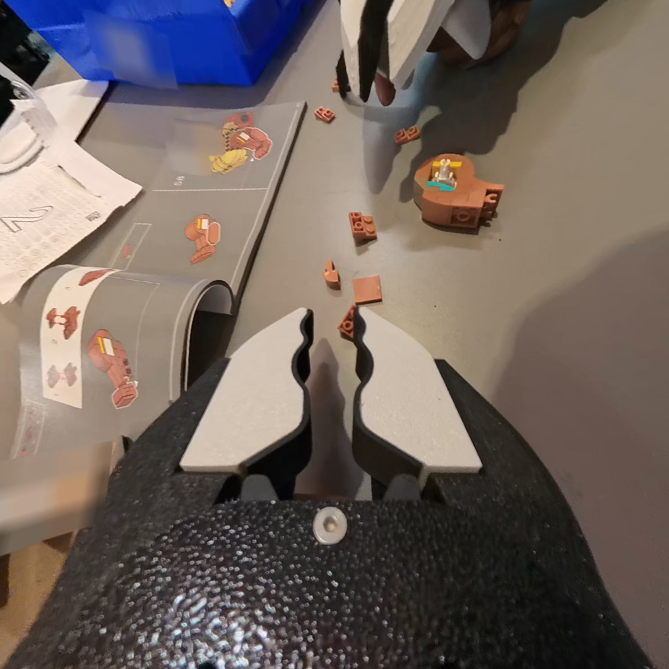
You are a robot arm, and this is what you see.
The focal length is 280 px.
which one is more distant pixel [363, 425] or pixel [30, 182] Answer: pixel [30, 182]
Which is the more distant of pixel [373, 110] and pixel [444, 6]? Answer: pixel [373, 110]
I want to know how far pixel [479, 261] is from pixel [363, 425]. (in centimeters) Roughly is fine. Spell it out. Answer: thirteen centimetres
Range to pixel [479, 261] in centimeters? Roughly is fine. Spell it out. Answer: sixteen centimetres
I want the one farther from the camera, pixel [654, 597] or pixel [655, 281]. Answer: pixel [655, 281]
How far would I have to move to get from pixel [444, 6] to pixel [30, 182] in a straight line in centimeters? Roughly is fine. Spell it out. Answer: forty-one centimetres
